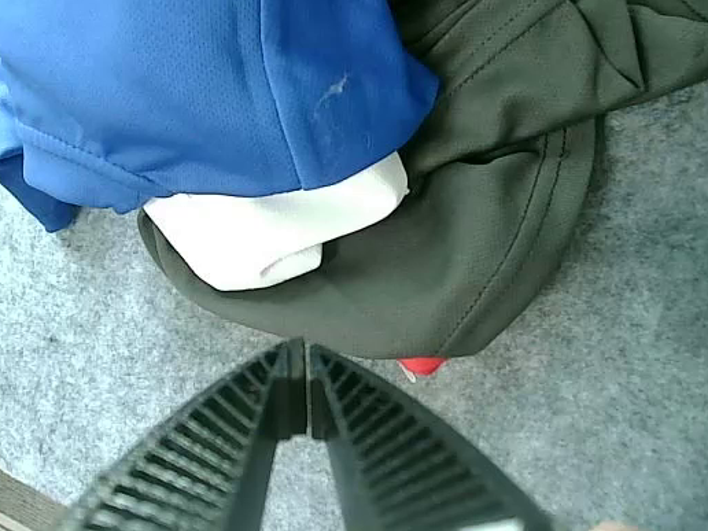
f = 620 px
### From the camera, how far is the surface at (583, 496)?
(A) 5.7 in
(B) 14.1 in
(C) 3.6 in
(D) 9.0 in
D

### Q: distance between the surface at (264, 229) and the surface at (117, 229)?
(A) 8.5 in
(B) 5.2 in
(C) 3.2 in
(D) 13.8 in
B

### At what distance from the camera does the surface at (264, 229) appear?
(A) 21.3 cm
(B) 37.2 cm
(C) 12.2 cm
A

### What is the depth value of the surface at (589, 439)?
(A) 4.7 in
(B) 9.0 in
B

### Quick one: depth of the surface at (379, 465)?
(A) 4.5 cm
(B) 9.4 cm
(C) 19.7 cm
B

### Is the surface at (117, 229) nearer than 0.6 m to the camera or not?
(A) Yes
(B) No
A

